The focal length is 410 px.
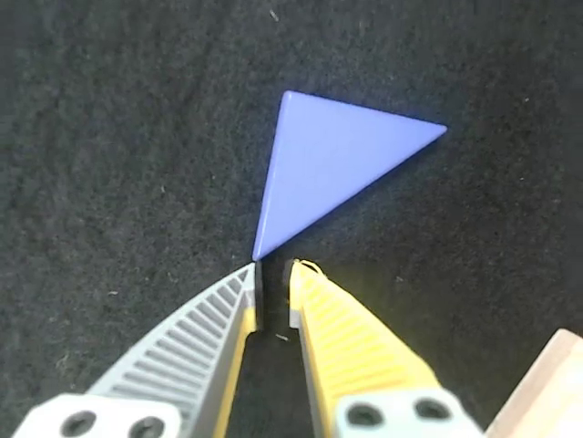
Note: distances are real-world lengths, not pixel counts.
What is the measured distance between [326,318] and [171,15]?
0.092m

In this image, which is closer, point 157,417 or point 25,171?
point 157,417

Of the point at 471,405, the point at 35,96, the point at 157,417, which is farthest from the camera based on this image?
the point at 471,405

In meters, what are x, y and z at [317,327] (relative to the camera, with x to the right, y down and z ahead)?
(0.009, 0.027, 0.099)

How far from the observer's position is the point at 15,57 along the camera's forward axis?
0.376ft

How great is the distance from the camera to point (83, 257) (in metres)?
0.122

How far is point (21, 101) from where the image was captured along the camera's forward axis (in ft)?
0.380

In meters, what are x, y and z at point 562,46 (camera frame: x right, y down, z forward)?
(0.086, -0.051, 0.126)

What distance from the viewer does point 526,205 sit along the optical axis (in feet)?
0.433

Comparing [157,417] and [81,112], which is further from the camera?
[81,112]

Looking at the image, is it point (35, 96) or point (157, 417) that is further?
point (35, 96)

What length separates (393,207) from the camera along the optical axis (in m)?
0.129

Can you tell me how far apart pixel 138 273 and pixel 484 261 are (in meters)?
0.108

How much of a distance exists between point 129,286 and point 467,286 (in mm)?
106

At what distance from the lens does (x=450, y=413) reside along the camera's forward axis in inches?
2.83

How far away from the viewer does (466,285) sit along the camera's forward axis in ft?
0.438

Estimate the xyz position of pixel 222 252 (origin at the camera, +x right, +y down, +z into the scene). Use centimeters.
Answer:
(-1.8, 1.2, 12.5)

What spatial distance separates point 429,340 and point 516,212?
4.9cm

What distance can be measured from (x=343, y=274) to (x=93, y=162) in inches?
3.21

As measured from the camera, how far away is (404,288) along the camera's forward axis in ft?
0.433

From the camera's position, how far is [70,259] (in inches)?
4.80

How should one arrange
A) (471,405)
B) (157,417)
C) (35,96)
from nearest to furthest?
1. (157,417)
2. (35,96)
3. (471,405)

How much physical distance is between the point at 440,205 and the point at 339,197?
0.034 metres
